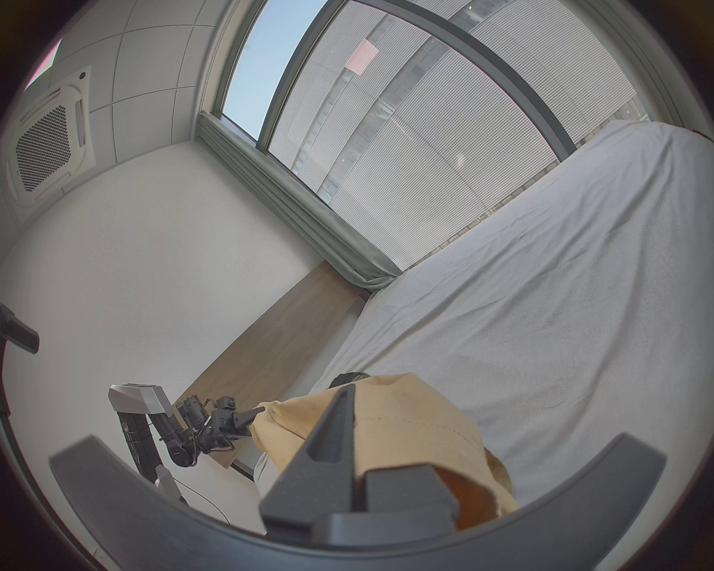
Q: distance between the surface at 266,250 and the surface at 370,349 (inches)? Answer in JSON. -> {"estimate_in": 41.7}
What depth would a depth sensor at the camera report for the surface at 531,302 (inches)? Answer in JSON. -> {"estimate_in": 13.1}
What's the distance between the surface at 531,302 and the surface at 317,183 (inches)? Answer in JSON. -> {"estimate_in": 60.0}
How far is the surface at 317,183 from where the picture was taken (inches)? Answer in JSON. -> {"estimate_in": 55.0}
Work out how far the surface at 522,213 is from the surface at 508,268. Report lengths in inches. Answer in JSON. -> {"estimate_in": 14.0}
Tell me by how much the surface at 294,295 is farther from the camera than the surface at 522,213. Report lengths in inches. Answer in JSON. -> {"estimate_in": 25.2}
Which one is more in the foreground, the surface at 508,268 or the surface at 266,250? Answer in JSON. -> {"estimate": "surface at 508,268"}
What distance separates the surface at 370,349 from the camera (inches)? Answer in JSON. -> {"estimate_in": 32.0}
